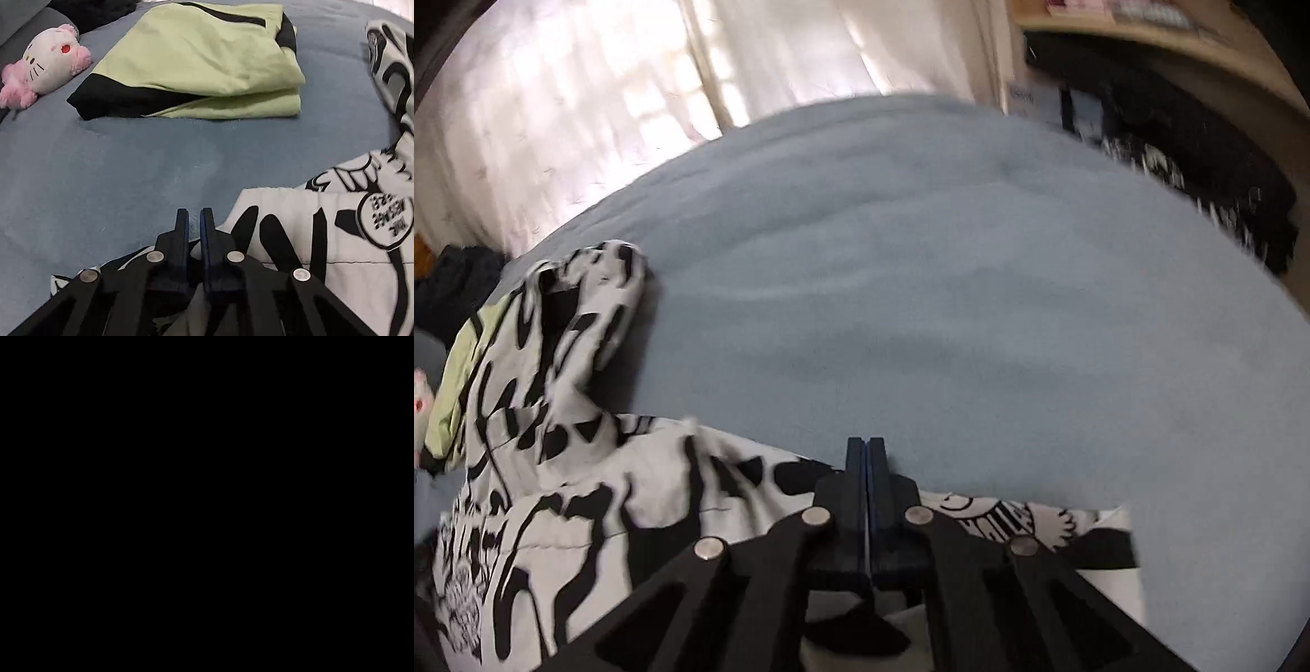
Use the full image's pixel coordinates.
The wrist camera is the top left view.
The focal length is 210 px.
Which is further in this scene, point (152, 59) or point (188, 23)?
point (188, 23)

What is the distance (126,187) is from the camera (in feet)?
0.512

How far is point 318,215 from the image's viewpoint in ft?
0.346

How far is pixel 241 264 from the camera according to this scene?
0.074 metres

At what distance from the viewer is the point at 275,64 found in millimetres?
163

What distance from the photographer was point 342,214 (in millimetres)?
102

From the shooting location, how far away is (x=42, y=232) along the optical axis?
136mm

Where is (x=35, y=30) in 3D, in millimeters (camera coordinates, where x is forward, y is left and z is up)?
(333, 445, 364)

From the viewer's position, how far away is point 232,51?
0.194 meters

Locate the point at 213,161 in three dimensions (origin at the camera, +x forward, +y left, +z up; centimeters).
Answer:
(15.9, -0.5, 0.5)

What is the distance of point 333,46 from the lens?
0.831 ft

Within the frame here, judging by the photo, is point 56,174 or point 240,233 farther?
point 56,174

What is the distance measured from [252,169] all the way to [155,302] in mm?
108

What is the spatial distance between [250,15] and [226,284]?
0.344m

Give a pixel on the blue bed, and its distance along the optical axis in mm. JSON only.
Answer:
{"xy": [87, 169], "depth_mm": 174}

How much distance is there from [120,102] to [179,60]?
78 millimetres

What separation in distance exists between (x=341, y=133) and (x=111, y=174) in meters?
0.197

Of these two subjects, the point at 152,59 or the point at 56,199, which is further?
the point at 152,59
